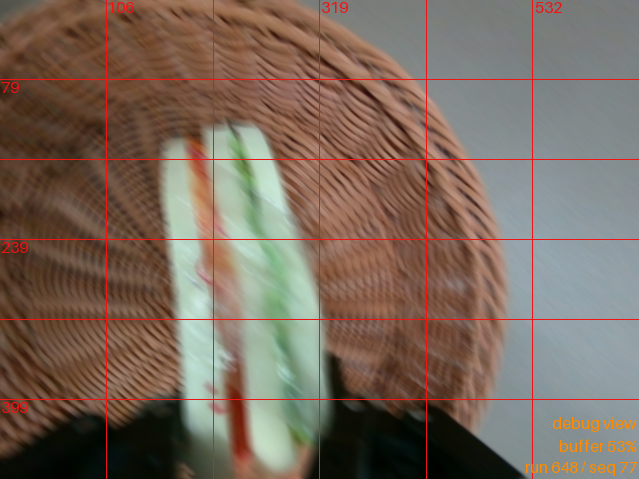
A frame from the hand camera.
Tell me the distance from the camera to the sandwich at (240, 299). Around 13.5 cm
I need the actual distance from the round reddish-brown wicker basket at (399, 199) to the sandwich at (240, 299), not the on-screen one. Around 10.2 cm
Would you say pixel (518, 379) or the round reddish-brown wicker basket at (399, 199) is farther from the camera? Pixel (518, 379)
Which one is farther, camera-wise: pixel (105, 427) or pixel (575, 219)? Pixel (575, 219)
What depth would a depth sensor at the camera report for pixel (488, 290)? Around 17.6 cm
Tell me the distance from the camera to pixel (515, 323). Around 23.7 cm
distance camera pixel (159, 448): Around 9.2 cm
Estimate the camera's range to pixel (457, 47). Around 21.3 cm
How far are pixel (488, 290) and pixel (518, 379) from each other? Around 10.5 cm
